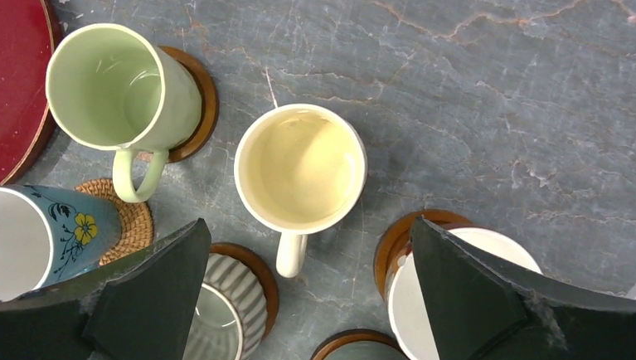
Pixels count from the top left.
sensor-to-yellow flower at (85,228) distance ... 27 cm
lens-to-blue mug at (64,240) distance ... 25 cm
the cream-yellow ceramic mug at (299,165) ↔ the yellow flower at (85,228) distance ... 18 cm
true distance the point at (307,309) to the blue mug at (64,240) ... 21 cm
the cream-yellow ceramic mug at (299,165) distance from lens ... 33 cm
